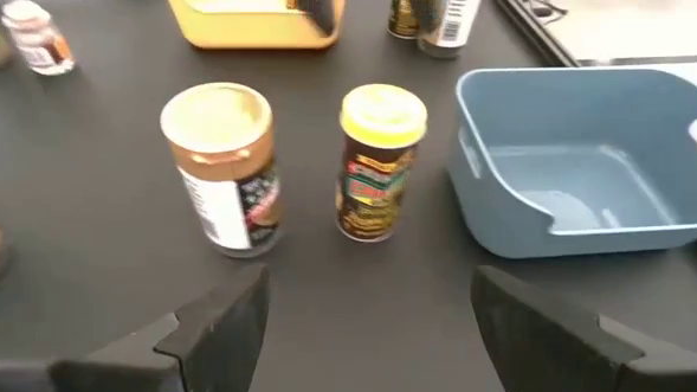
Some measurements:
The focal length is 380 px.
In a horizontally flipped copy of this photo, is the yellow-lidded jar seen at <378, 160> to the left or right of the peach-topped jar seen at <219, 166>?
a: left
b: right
a
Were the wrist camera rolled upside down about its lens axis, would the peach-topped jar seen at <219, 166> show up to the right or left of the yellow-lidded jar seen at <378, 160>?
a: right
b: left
a
